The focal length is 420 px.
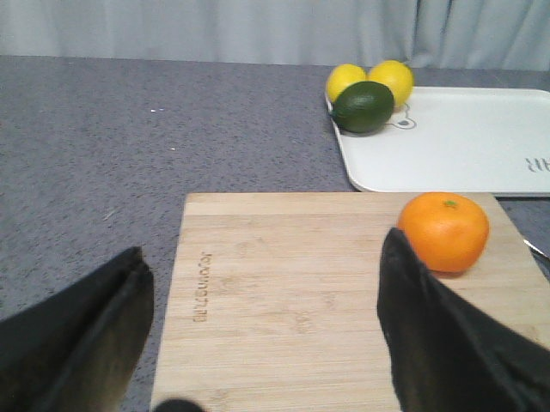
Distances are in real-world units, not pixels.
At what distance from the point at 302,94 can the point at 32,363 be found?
0.63 m

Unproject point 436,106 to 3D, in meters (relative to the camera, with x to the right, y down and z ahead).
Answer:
(0.246, -0.124, 0.650)

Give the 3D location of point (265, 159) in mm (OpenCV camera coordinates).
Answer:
(-13, -34, 521)

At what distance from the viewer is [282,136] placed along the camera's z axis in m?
0.56

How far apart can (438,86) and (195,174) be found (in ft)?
1.51

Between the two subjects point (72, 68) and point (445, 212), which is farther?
point (72, 68)

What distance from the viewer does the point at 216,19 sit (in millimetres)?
699

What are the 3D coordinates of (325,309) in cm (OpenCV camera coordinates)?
(3.9, 9.7, 33.4)

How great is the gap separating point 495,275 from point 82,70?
0.66 m

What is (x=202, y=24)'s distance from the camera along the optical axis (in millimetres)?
704

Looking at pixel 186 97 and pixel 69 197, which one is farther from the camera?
pixel 186 97

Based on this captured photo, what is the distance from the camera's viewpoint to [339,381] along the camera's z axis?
0.29 m

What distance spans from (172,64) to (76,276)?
0.46m

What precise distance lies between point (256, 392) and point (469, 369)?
0.24 metres

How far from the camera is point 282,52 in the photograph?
74.2 cm

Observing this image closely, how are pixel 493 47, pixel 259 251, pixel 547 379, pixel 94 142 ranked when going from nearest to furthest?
pixel 547 379 < pixel 259 251 < pixel 94 142 < pixel 493 47

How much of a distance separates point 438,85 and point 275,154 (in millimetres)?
362

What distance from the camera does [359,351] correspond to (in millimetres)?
307

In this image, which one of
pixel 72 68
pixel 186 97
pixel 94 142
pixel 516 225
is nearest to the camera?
pixel 516 225

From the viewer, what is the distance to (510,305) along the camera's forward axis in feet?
1.14

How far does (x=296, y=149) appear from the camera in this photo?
0.54 m

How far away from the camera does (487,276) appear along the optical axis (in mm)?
369

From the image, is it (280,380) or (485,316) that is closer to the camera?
(485,316)
